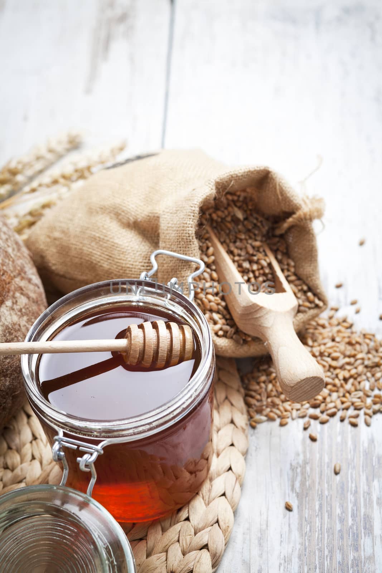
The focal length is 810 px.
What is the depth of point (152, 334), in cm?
42.1
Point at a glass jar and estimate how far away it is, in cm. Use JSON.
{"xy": [145, 439], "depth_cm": 40.7}
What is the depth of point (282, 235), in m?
0.559
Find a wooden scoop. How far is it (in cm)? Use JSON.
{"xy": [271, 325], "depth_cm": 49.4}
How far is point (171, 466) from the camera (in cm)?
43.5
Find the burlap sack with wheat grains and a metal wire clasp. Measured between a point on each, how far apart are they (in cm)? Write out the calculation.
Burlap sack with wheat grains: pixel (162, 221), depth ≈ 52.0 cm
Metal wire clasp: pixel (174, 279), depth ≈ 46.0 cm
Gap across the image ≈ 3.9 cm
Depth gap = 52.0 - 46.0 = 6.0 cm
Total distance = √(gap across the image² + depth gap²) = √(3.9² + 6.0²) = 7.2 cm
